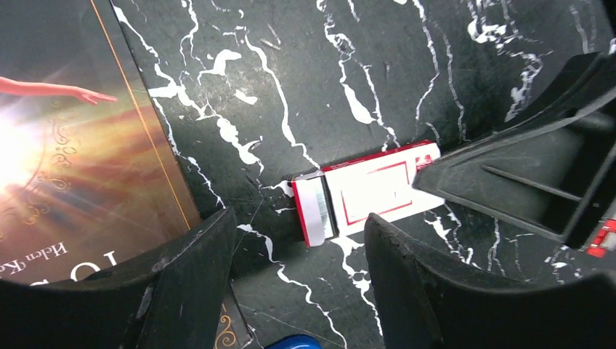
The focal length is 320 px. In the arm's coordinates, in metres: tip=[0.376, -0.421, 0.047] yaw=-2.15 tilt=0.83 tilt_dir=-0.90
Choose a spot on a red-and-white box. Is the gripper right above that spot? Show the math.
Red-and-white box: pixel (360, 187)
Spot straight below the gripper: (282, 204)
Gap right in the image ≈ 0.043 m
Gap up in the image ≈ 0.010 m
Image right, in the arm's axes = (cos(yaw), sin(yaw)) = (cos(-2.15), sin(-2.15)) = (-0.547, -0.837)
Image up, in the arm's axes = (-sin(yaw), cos(yaw)) = (0.837, -0.547)
Move = gap right × image right + gap up × image up = 0.043 × (-0.547, -0.837) + 0.010 × (0.837, -0.547) = (-0.015, -0.041) m
New position = tip + move = (0.376, -0.421) + (-0.015, -0.041) = (0.361, -0.462) m
Distance to move = √((-0.015)² + (-0.041)²) = 0.044 m
Lined up (within 0.02 m)? 0.044 ≥ 0.02, so no
